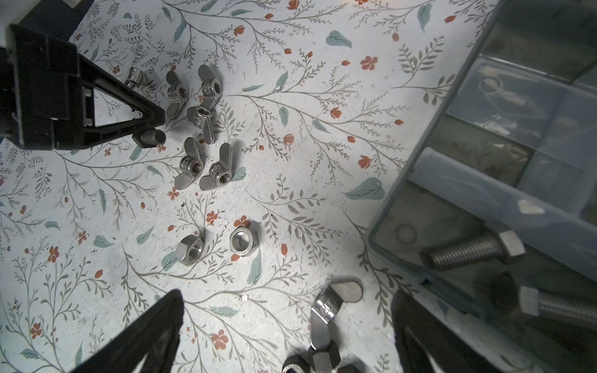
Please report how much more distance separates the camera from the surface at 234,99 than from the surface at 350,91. 3.4cm.
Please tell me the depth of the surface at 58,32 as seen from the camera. 40.8cm.
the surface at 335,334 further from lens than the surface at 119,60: No.
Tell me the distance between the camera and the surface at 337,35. 23.3cm.
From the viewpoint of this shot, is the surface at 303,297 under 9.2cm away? No.
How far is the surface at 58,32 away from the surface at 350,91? 57.9cm.
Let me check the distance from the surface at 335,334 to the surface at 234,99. 24.2cm.
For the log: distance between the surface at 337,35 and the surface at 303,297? 25.5cm.
